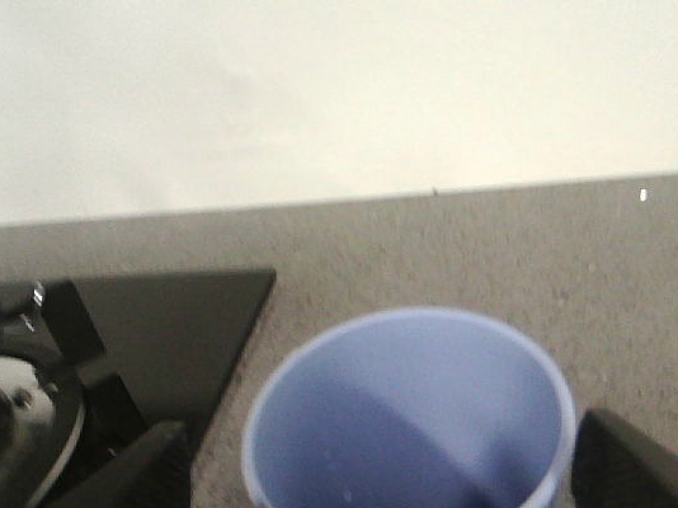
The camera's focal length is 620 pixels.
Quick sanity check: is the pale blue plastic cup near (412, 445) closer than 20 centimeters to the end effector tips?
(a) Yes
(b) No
(a) Yes

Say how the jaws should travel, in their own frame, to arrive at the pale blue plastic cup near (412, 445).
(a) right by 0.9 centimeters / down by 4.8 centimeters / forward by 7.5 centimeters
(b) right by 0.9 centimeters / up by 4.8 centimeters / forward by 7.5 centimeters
(a) right by 0.9 centimeters / down by 4.8 centimeters / forward by 7.5 centimeters

